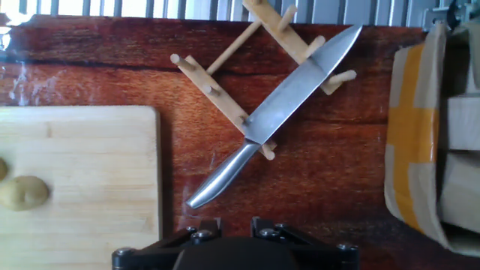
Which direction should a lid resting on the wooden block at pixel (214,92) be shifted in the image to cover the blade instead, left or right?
right
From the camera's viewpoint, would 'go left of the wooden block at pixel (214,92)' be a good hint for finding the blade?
no
